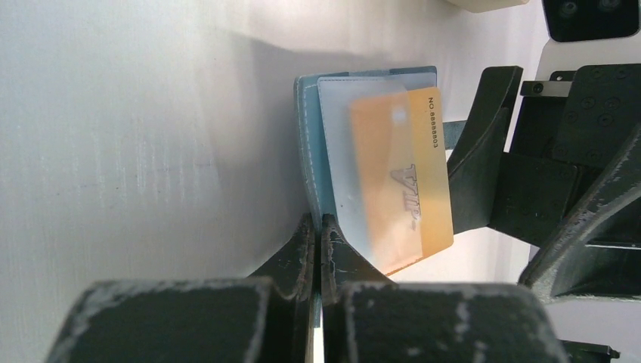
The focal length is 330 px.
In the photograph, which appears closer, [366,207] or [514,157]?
[366,207]

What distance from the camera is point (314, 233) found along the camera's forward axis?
12.1cm

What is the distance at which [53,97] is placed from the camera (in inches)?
3.13

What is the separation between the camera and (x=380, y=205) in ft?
0.476

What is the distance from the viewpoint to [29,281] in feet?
0.263

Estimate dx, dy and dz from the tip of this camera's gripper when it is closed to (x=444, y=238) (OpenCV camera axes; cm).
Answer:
(6.6, 1.1, 2.0)

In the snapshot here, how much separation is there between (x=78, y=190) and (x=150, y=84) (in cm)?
3.6

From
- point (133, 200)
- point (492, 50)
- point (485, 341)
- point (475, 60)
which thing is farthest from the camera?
point (492, 50)

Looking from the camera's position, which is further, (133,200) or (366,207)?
(366,207)

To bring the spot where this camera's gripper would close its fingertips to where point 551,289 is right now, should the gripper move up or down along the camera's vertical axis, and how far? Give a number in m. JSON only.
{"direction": "down", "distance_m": 0.021}

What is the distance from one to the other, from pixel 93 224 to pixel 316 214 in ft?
0.242

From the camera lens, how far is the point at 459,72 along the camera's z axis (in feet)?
0.894

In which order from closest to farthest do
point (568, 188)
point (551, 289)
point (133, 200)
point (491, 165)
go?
point (133, 200)
point (551, 289)
point (568, 188)
point (491, 165)

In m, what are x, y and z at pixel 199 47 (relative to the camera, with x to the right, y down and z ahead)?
(-0.040, -0.044, 0.105)

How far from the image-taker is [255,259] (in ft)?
0.436

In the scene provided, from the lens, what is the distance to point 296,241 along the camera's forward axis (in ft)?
0.356

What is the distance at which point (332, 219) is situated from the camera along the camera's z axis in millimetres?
133

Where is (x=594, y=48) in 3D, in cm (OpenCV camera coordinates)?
(14.8, -7.3, 17.5)

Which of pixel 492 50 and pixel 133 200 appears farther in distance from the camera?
pixel 492 50

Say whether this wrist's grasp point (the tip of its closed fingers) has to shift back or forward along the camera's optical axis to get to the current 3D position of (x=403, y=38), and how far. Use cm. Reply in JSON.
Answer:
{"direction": "forward", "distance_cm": 5.0}

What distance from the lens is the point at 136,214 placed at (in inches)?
3.82

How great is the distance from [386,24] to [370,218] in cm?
11.5

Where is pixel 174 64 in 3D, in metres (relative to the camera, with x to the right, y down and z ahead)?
(-0.046, -0.037, 0.100)

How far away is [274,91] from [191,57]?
1.40 inches

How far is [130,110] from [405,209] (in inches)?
4.61

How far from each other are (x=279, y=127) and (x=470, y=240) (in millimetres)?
296

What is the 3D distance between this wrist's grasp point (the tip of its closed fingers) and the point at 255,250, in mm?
32
